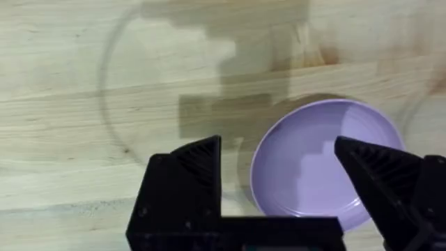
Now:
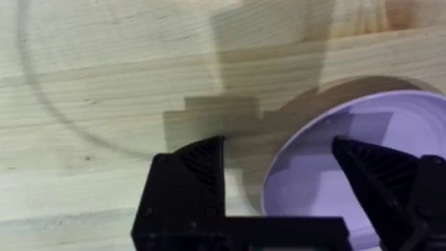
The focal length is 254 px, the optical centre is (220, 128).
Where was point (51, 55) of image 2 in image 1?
[116, 78]
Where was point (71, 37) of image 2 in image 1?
[130, 67]
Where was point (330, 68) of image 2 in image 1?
[292, 88]
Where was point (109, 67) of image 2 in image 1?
[151, 86]
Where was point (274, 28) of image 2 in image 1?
[253, 62]
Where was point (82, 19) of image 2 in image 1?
[138, 57]
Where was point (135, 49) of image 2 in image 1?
[168, 75]
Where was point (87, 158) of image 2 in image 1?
[126, 151]
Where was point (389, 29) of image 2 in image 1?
[324, 64]
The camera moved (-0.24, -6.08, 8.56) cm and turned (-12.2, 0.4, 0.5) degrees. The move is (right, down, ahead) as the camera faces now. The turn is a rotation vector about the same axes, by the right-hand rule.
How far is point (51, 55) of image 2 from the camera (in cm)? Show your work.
In image 1: (116, 78)
Lens distortion: small
With the camera's turn undone = (116, 78) rotated by (12.2, -0.4, -0.5) degrees = (106, 19)
Parallax in x = 106 - 51 = 55 px
Pixels from centre = 106 - 220 = -114 px
Depth = (focal length * move right - pixels from centre * move ahead) / parallax = (254 * (-0.24) - (-114) * 8.56) / 55 = (-60.96 - (-975.84)) / 55 = 914.88 / 55 = 16.6 cm
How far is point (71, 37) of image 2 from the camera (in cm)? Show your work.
In image 1: (130, 67)
Lens distortion: small
With the camera's turn undone = (130, 67) rotated by (12.2, -0.4, -0.5) degrees = (120, 6)
Parallax in x = 120 - 71 = 49 px
Pixels from centre = 120 - 220 = -100 px
Depth = (focal length * move right - pixels from centre * move ahead) / parallax = (254 * (-0.24) - (-100) * 8.56) / 49 = (-60.96 - (-856)) / 49 = 795.04 / 49 = 16.2 cm
